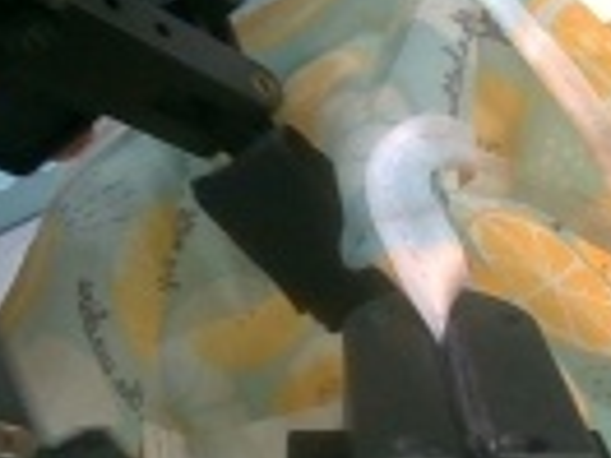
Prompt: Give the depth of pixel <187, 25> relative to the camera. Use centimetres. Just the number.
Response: 18.5

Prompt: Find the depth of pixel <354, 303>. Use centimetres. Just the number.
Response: 18.8

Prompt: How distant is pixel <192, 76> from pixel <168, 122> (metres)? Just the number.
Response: 0.010

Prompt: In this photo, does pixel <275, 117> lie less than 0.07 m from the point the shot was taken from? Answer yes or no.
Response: No

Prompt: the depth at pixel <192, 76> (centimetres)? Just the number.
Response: 16.5

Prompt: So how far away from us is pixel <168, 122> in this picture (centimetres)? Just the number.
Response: 17.1

